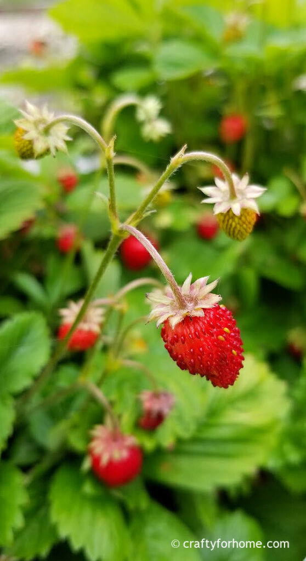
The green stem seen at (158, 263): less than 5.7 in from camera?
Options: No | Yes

Yes

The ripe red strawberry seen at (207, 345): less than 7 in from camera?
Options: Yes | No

Yes

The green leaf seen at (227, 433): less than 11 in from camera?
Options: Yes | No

Yes

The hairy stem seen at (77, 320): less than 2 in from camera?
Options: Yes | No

No

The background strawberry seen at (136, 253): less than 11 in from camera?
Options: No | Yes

Yes

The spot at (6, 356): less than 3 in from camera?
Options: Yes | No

No

